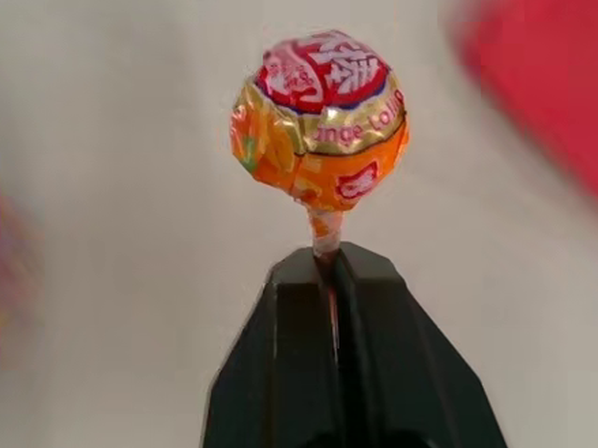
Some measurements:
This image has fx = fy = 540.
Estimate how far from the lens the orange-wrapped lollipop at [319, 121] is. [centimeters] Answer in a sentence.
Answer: The depth is 8.3 cm.
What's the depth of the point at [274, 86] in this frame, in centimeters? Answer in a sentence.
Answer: The point at [274, 86] sits about 8.5 cm away.
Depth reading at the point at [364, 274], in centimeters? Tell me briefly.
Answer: Looks like 8.4 cm.
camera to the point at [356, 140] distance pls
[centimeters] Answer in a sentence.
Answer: The camera is 8.3 cm from the point at [356, 140].
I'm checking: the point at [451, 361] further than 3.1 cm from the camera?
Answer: yes
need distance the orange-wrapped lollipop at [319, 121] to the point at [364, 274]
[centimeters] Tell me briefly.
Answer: Close to 2.5 cm.
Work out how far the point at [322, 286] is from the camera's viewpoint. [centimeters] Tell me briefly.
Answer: 8.0 cm, roughly.
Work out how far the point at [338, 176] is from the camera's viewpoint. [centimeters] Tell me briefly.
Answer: About 8.4 cm from the camera.
